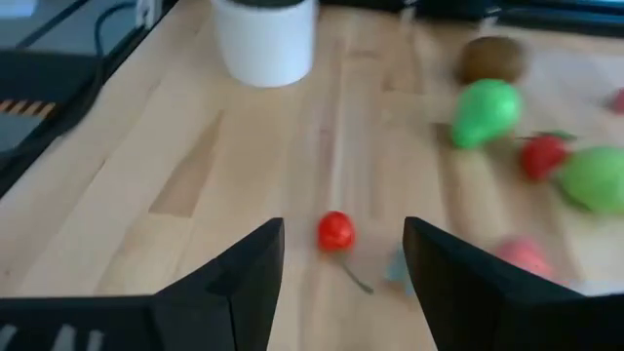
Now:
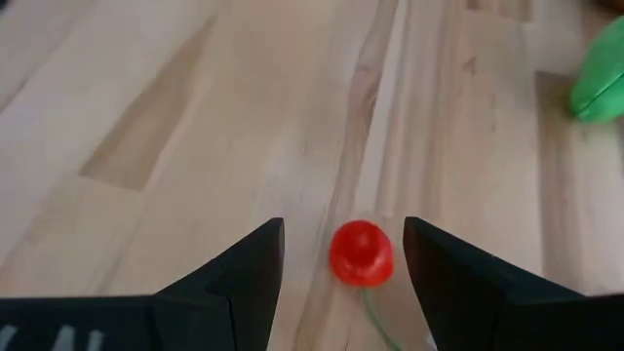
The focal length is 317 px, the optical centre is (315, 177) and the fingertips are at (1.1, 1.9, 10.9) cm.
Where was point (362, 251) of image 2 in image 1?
[337, 228]
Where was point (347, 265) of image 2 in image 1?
[328, 237]
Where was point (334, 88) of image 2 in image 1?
[306, 145]
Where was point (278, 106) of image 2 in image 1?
[270, 159]
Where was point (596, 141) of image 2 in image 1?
[472, 159]
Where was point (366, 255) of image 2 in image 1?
[339, 230]
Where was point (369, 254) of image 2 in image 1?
[341, 229]
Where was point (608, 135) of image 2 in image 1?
[479, 154]
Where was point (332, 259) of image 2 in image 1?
[320, 238]
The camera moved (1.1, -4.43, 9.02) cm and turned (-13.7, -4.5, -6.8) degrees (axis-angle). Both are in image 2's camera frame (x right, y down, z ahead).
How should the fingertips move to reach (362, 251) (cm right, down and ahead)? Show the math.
In image 1: (337, 228)
Lens distortion: small
Without the rotation = (337, 228) rotated by (13.7, 4.5, 6.8) degrees = (360, 156)
Shift in y = 156 - 251 = -95 px
Pixels from centre = 156 - 177 = -21 px
Depth = (focal length * move down - pixels from centre * move ahead) / shift = (317 * (-4.43) - (-21) * 9.02) / (-95) = (-1404.31 - (-189.42)) / (-95) = -1214.89 / (-95) = 12.8 cm
Right of the camera = (x - centre x) * depth / focal length = (362 - 315) * 12.8 / 317 = 1.9 cm
Down from the camera = (y - centre y) * depth / focal length = (251 - 177) * 12.8 / 317 = 3.0 cm
From the fingertips = (right, down, depth) - fingertips = (1.9, 3.0, 12.8) - (1.1, 1.9, 10.9) = (0.8, 1.1, 1.9) cm
Would the fingertips close on that exact spot? maybe
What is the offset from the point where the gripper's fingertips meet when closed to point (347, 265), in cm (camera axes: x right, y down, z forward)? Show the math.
In image 1: (328, 237)
Lens distortion: small
Without the rotation = (328, 237) rotated by (13.7, 4.5, 6.8) degrees = (350, 163)
Shift in y = 163 - 265 = -102 px
Pixels from centre = 163 - 177 = -14 px
Depth = (focal length * move down - pixels from centre * move ahead) / shift = (317 * (-4.43) - (-14) * 9.02) / (-102) = (-1404.31 - (-126.28)) / (-102) = -1278.03 / (-102) = 12.5 cm
Right of the camera = (x - centre x) * depth / focal length = (347 - 315) * 12.5 / 317 = 1.3 cm
Down from the camera = (y - centre y) * depth / focal length = (265 - 177) * 12.5 / 317 = 3.5 cm
From the fingertips = (right, down, depth) - fingertips = (1.3, 3.5, 12.5) - (1.1, 1.9, 10.9) = (0.2, 1.6, 1.6) cm
Would the fingertips close on that exact spot? no
